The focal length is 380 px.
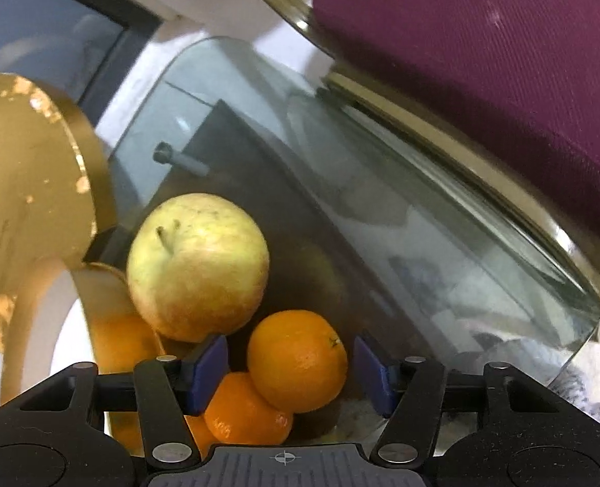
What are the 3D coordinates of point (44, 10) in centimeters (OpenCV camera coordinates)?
(-34.6, -33.1, 36.6)

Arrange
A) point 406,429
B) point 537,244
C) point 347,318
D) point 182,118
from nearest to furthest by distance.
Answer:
point 406,429 → point 537,244 → point 347,318 → point 182,118

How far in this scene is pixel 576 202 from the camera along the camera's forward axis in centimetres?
14.2

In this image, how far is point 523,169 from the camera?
0.534 ft

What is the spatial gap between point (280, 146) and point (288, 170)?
0.028 metres

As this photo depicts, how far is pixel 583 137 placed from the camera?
0.411 feet

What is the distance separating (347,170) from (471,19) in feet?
0.442

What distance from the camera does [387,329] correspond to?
0.212 metres

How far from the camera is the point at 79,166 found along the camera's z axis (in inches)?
12.20

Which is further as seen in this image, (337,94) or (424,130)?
(337,94)

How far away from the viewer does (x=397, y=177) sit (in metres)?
0.242

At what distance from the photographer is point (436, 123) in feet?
0.657

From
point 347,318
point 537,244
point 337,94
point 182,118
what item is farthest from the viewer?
point 182,118

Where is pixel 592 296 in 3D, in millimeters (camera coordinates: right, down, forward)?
(144, 23, 147)

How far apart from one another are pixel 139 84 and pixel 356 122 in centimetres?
34.6

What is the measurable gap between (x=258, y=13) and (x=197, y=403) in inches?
17.77

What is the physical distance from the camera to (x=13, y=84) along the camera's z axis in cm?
28.6

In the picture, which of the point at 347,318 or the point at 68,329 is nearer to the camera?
the point at 347,318

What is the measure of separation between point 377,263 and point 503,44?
0.480ft

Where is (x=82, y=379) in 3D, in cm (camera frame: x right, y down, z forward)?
(-5.2, 3.2, 7.6)

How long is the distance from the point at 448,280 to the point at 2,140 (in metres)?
0.420

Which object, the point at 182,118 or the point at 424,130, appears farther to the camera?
the point at 182,118

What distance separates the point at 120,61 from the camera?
18.55 inches
